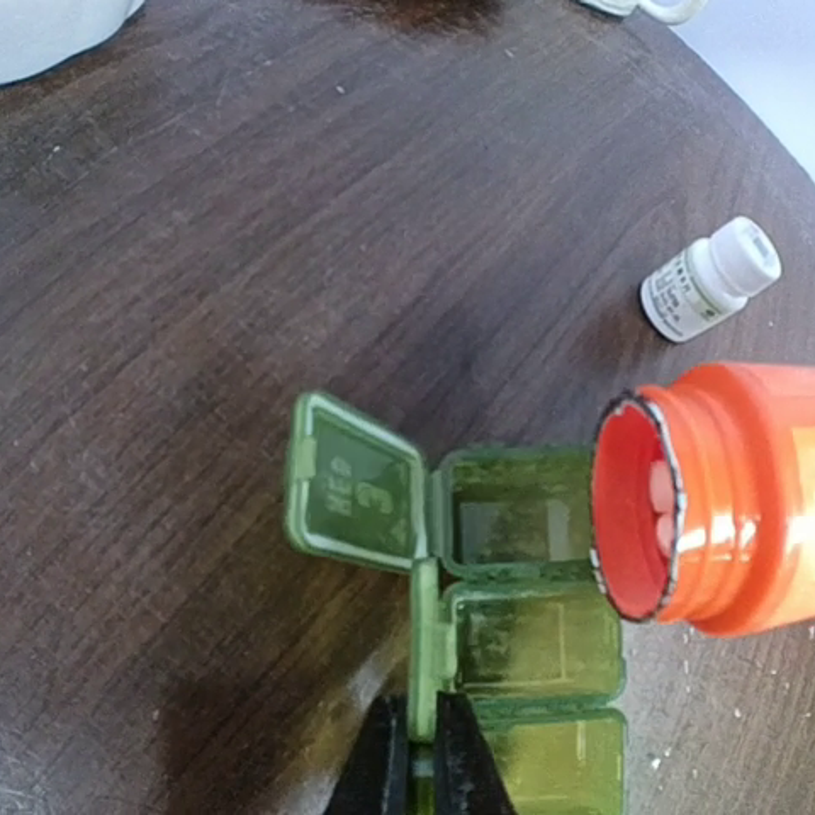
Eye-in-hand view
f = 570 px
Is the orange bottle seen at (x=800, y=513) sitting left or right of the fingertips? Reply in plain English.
Relative to my fingers, the orange bottle seen at (x=800, y=513) is on my right.
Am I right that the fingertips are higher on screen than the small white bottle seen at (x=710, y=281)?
No.
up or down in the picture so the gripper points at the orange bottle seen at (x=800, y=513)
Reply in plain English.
To point straight at the orange bottle seen at (x=800, y=513), the robot's hand shifts in its camera picture up.
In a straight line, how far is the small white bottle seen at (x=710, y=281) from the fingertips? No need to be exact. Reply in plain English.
Right now, the small white bottle seen at (x=710, y=281) is 7 in from the gripper tips.
